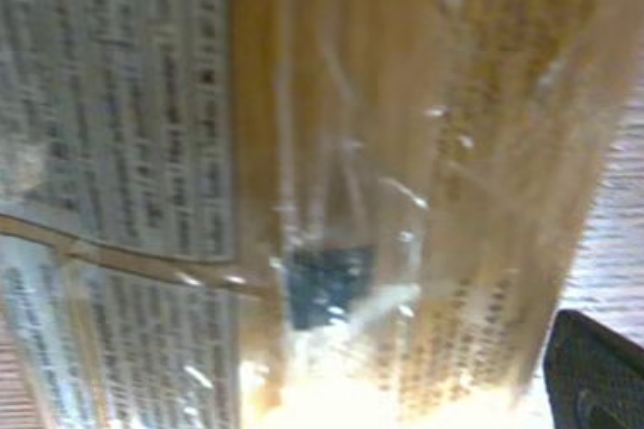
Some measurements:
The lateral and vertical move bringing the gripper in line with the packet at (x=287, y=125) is zero centimetres right and five centimetres up.
